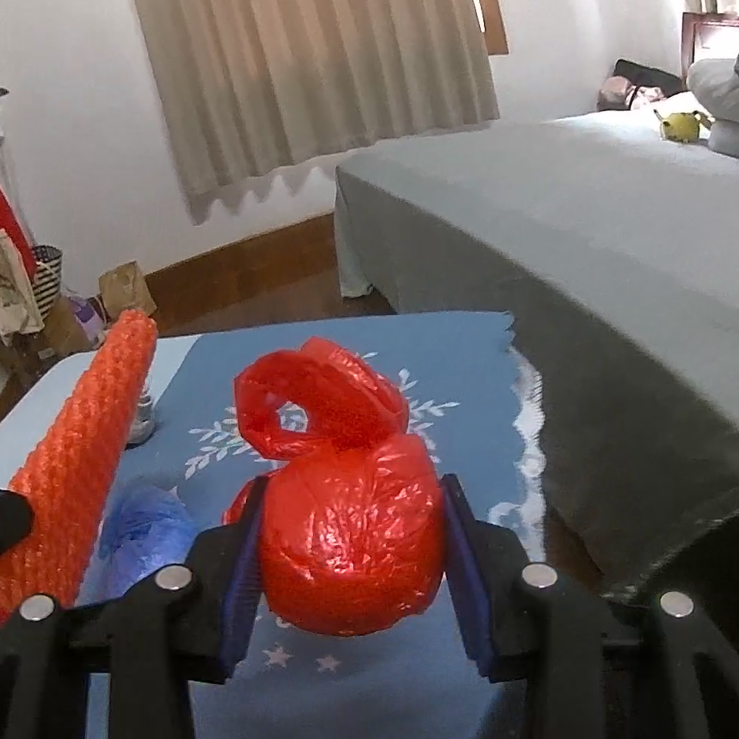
> Moving the blue plastic bag at pixel (151, 531) so it sits at the red plastic bag at pixel (352, 531): farther from the camera, or closer to the camera?
closer
> If you use the blue plastic bag at pixel (151, 531) as a reference, is the red plastic bag at pixel (352, 531) on the left or the right in the photo?
right
> Is the red plastic bag at pixel (352, 531) too wide for the fingers, given they open to 9 cm? Return a boolean.
false
